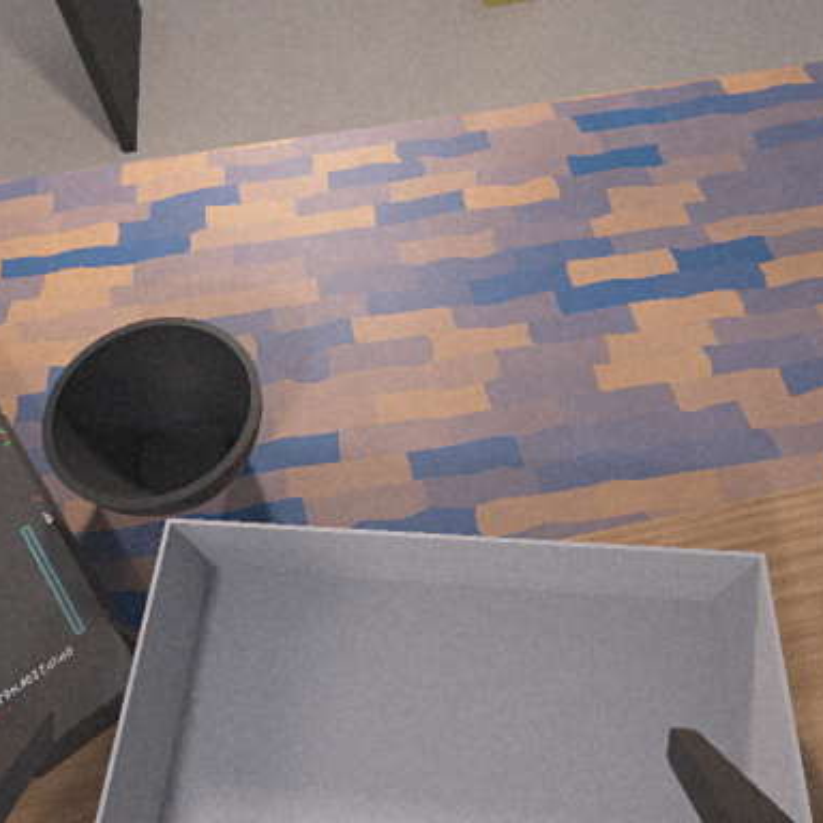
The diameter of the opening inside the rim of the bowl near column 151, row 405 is 9.4 cm.
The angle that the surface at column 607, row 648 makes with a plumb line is 90°.
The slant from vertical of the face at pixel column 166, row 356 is 21°.
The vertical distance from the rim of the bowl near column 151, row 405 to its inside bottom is 5.4 cm.
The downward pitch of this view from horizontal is 60°.
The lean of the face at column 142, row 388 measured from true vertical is 28°.
